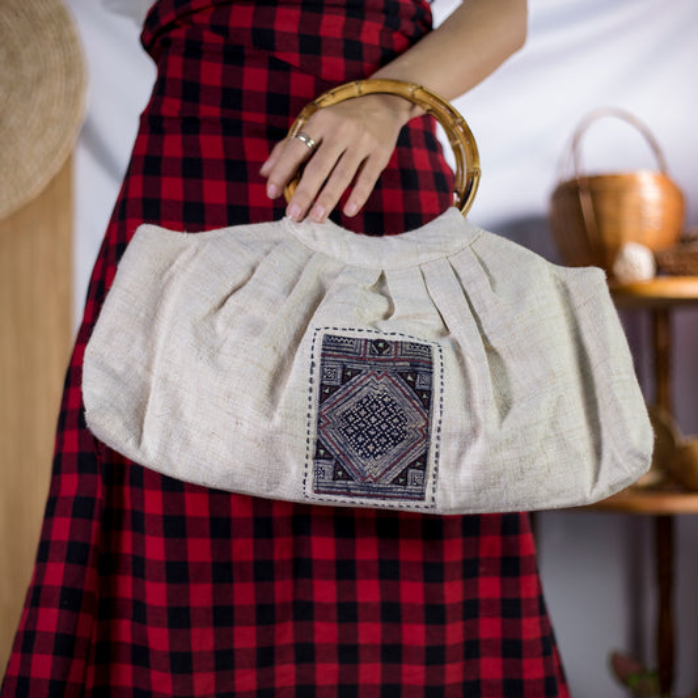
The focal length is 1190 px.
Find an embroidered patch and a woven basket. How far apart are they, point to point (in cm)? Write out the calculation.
Embroidered patch: pixel (373, 418), depth ≈ 92.0 cm
Woven basket: pixel (614, 206), depth ≈ 183.0 cm
Offset in the image plane ≈ 47.6 cm
Depth offset = 183.0 − 92.0 = 91.0 cm
Distance = √(offset in the image plane² + depth offset²) = √(47.6² + 91.0²) = 102.7 cm
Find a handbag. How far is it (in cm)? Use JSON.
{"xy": [369, 363], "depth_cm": 92.4}
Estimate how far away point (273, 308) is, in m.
0.95
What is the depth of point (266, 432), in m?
0.91
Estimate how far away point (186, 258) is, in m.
0.97
